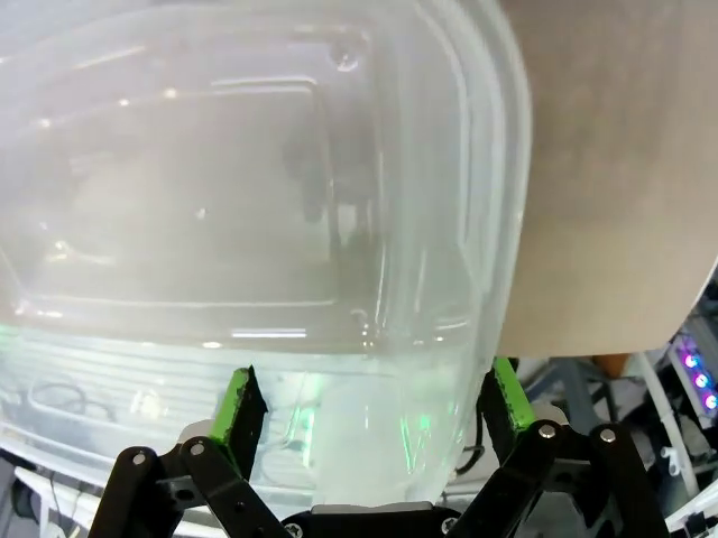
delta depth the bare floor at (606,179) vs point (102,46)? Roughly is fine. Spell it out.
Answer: Three centimetres
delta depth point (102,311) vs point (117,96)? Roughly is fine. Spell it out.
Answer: Eight centimetres
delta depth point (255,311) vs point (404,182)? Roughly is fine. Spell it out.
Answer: Five centimetres
